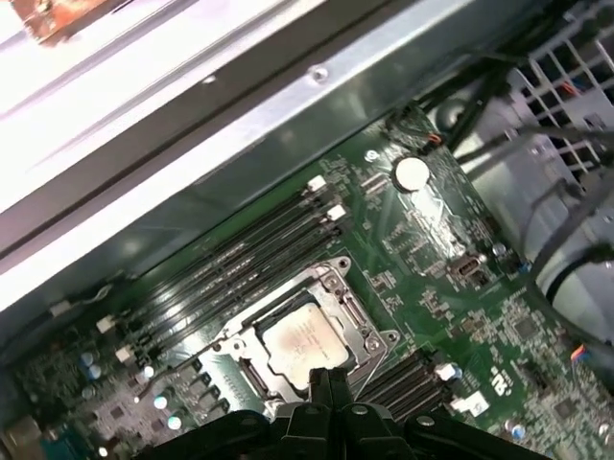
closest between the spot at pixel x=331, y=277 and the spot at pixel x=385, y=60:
The spot at pixel x=385, y=60
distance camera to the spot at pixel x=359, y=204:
9.5 inches
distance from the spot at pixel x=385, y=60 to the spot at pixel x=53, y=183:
3.3 inches
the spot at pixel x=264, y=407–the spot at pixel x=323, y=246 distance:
4.2 inches
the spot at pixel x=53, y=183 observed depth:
3.4 inches
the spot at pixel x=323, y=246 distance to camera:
9.5 inches
